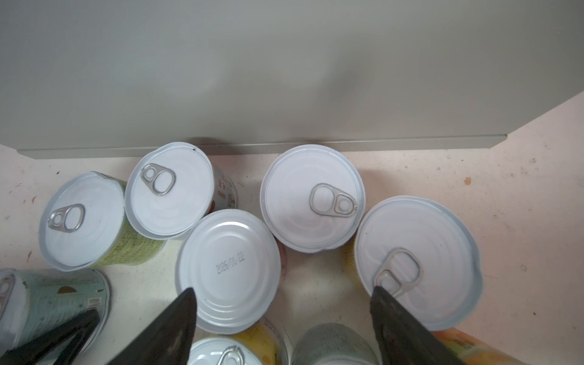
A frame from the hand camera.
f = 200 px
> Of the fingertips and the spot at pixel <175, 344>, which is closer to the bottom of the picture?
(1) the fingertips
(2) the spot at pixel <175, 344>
2
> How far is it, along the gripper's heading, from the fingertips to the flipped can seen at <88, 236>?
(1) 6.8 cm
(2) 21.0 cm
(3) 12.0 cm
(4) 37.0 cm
1
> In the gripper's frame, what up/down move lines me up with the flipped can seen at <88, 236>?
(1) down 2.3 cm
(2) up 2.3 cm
1
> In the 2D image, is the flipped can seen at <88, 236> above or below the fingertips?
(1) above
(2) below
1
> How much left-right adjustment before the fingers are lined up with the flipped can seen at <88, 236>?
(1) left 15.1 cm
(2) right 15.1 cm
1
